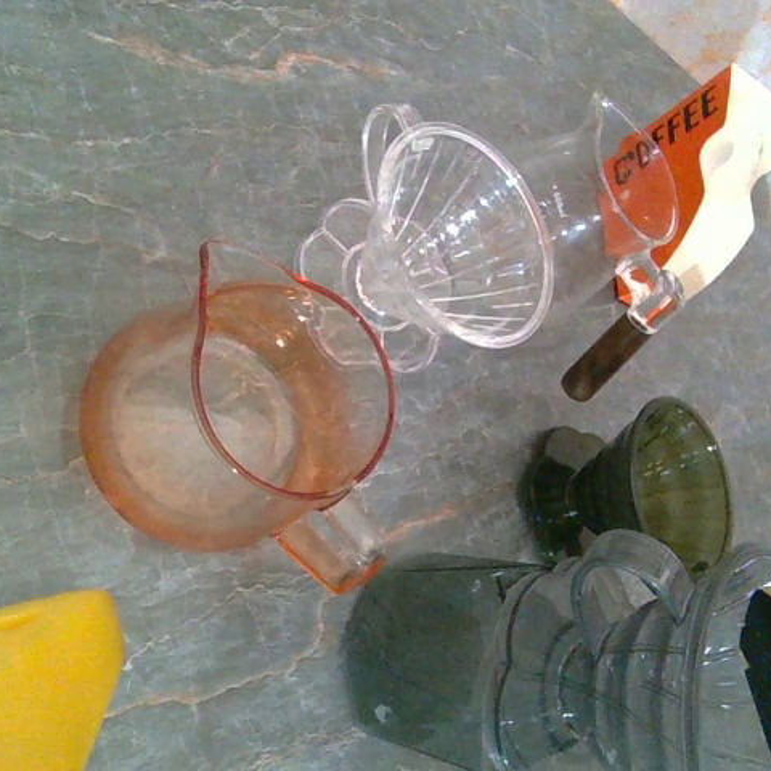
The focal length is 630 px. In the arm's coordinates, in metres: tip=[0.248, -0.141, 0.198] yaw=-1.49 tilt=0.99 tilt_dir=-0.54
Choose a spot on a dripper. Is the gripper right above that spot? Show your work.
Dripper: at (473, 241)
Spot straight below the gripper: (94, 599)
Error right in the picture ≈ 0.143 m
Error up in the picture ≈ 0.173 m
Picture right, in the arm's axes = (cos(yaw), sin(yaw)) = (cos(-1.49), sin(-1.49)) = (0.081, -0.997)
Picture up, in the arm's axes = (-sin(yaw), cos(yaw)) = (0.997, 0.081)
Move = error right × picture right + error up × picture up = 0.143 × (0.081, -0.997) + 0.173 × (0.997, 0.081) = (0.184, -0.129) m
Goal = tip + move = (0.248, -0.141) + (0.184, -0.129) = (0.432, -0.270) m
Length of the move = √(0.184² + (-0.129)²) = 0.225 m
Lined up (within 0.02 m)? 0.225 ≥ 0.02, so no
